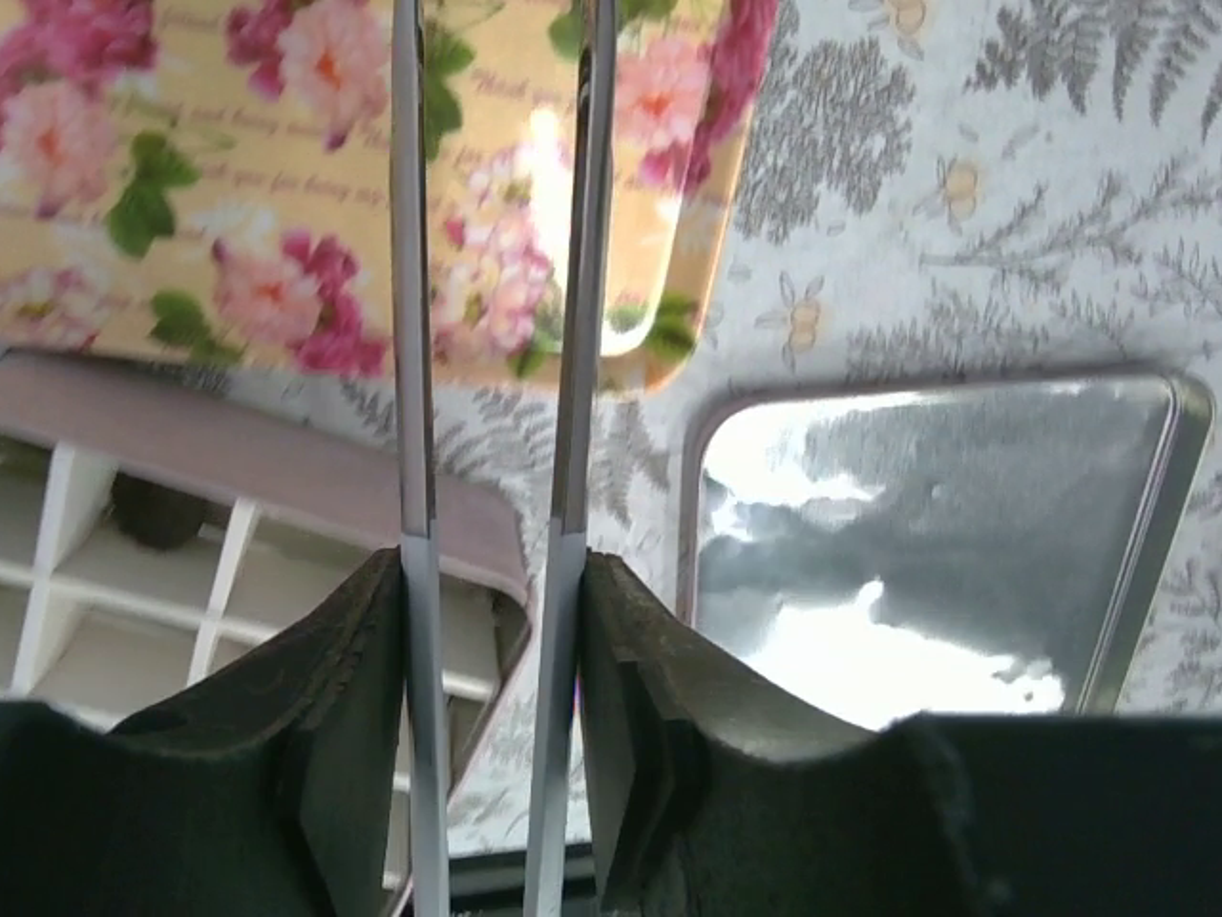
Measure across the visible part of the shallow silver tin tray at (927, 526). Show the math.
True size ≈ 19.3 cm
Edge pixels: (681, 570), (1171, 538)
Size in the image = √((1171 - 681)² + (570 - 538)²) = 491 px
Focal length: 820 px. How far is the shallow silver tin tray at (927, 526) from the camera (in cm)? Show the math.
Depth = focal length · true size / size in the image = 820 · 19.3 / 491 = 32.2 cm
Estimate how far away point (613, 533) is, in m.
0.299
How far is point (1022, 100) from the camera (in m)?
0.246
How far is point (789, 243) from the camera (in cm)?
25.9
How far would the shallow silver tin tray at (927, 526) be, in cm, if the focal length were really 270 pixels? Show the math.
Depth = focal length · true size / size in the image = 270 · 19.3 / 491 = 10.6 cm
